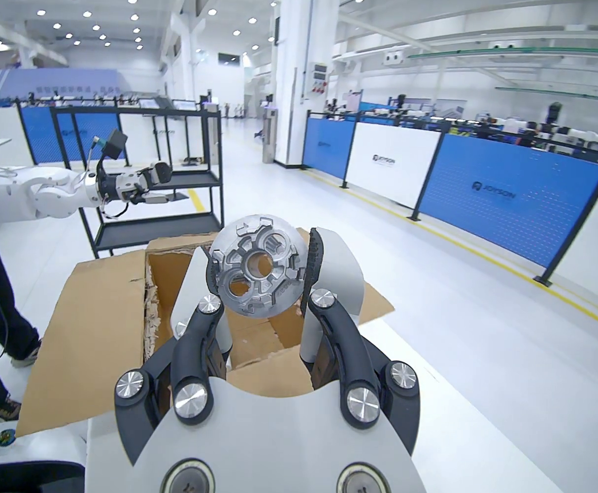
Estimate how far from the lens the spot at pixel column 409, row 153 is. (in metres) It's roughly 2.95 meters from the lens.
Can you tell me which is farther away, the spot at pixel column 294, row 188 or the spot at pixel column 449, row 293? The spot at pixel column 294, row 188 is the farther one.
What is the distance between the camera and the spot at pixel column 328, row 198 (metres)? It's 3.30 meters away.
Work out how far the spot at pixel column 396, row 321 is from the camera's viewpoint. (in metres) 1.49 meters.
Which of the spot at pixel column 508, row 316 and the spot at pixel column 322, row 492 is at the front, depth-wise? That would be the spot at pixel column 322, row 492.
From the spot at pixel column 396, row 321, how far is the spot at pixel column 328, row 198 (metres)? 2.14 meters or so.
Tell me the distance between the spot at pixel column 294, row 188 and the spot at pixel column 449, row 293. (in metres) It comes to 2.46 meters.
